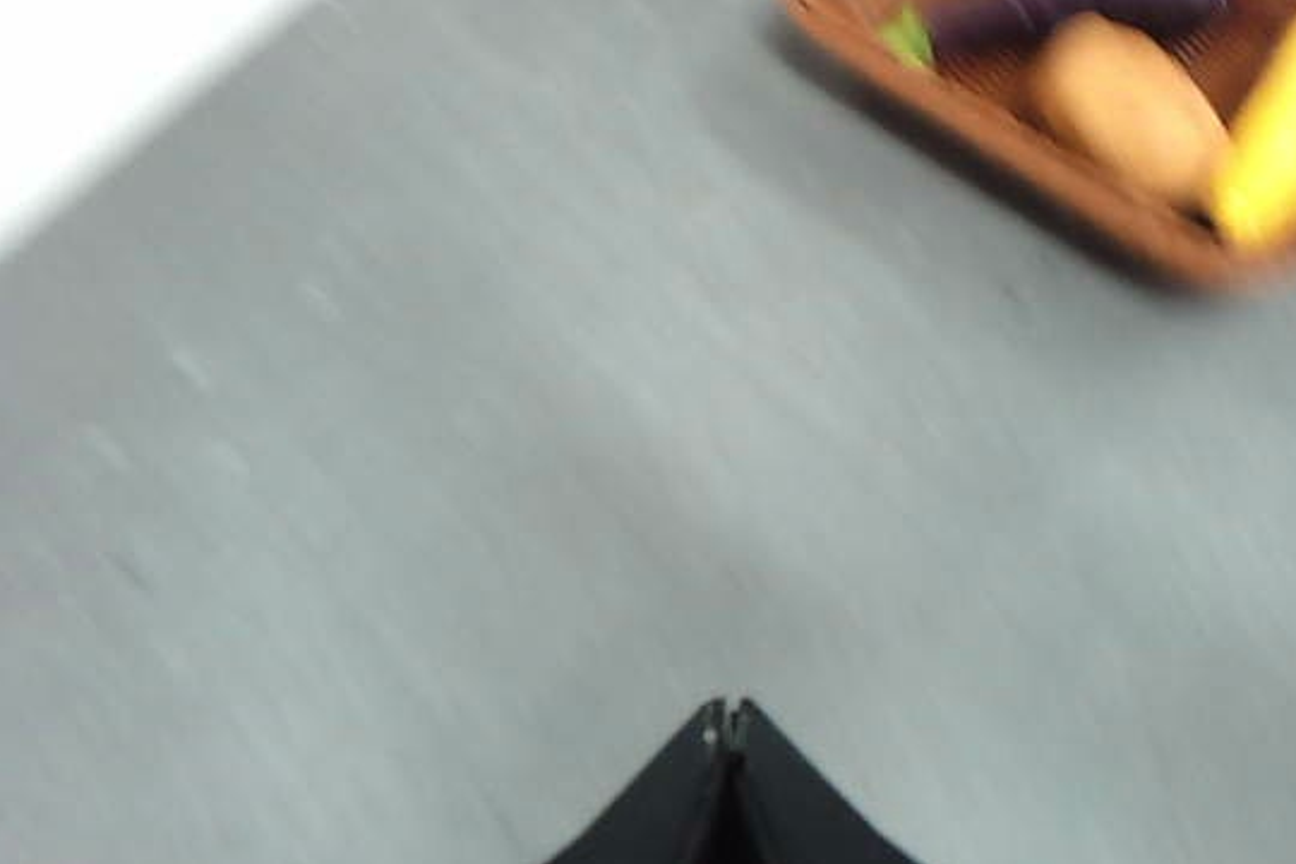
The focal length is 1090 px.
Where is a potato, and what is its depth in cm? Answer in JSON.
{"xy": [1112, 94], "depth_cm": 49.4}
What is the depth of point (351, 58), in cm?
70.8
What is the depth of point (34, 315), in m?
0.676
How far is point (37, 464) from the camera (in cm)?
62.6
